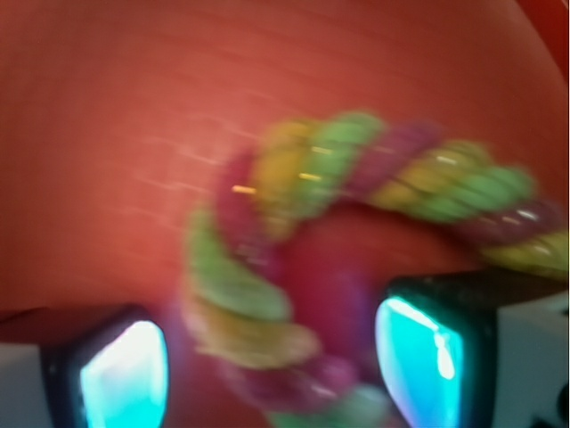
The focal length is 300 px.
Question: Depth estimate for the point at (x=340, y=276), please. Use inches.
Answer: Approximately 2.6 in.

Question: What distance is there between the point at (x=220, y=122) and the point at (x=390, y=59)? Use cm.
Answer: Approximately 4.3 cm.

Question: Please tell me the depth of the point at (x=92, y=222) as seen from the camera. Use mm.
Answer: Approximately 62 mm.

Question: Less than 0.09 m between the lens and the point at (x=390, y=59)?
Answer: Yes.

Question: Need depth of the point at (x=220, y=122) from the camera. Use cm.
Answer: Approximately 6.5 cm.

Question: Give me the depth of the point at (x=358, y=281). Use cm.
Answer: Approximately 6.6 cm.

